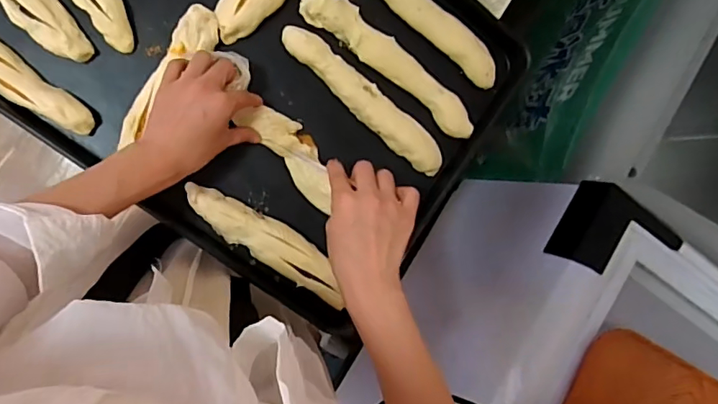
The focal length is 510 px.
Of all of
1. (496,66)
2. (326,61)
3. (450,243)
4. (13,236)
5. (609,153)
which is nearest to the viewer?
(13,236)

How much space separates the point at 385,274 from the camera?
0.427m

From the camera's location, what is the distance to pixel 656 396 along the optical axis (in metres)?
0.634

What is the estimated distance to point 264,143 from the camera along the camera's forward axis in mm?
534

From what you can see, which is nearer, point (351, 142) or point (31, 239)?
point (31, 239)

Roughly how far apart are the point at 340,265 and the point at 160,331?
16.7cm

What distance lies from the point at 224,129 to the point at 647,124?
585 millimetres

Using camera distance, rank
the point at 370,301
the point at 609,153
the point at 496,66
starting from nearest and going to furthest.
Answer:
the point at 370,301 → the point at 496,66 → the point at 609,153

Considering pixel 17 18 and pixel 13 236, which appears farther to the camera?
pixel 17 18

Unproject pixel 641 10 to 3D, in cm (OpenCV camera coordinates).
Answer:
(43.5, -29.7, 79.3)

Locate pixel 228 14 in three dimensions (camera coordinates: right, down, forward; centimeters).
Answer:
(-13.6, -19.5, 50.9)

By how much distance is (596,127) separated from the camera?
0.766 meters

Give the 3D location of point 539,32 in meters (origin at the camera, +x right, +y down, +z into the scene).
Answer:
(0.406, -0.383, 1.146)

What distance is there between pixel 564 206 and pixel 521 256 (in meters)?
0.082

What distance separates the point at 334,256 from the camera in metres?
0.436

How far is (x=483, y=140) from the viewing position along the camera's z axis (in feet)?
3.362

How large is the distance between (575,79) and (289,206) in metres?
0.589

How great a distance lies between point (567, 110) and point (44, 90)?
2.398ft

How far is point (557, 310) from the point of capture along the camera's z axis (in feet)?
1.904

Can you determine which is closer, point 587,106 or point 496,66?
point 496,66

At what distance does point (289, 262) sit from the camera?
0.534 meters

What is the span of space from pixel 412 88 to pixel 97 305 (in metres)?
0.397

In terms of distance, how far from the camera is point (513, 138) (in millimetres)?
907
